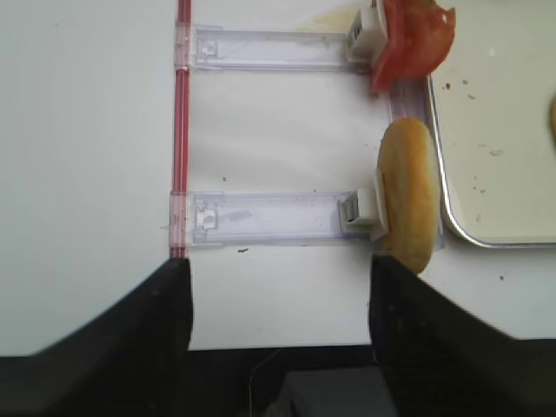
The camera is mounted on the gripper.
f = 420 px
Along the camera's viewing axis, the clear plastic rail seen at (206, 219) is 29.9 centimetres out.
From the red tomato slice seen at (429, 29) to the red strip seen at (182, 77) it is 18.1 centimetres.
